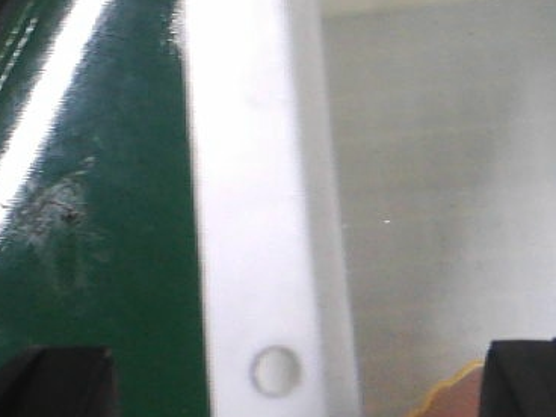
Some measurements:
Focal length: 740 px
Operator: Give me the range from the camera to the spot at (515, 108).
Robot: approximately 323 millimeters
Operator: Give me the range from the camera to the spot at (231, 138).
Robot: approximately 118 millimeters
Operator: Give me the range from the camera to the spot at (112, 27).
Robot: approximately 365 millimeters
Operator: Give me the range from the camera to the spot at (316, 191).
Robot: approximately 121 millimeters
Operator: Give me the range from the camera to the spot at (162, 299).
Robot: approximately 337 millimeters
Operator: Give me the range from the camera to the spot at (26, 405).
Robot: approximately 96 millimeters
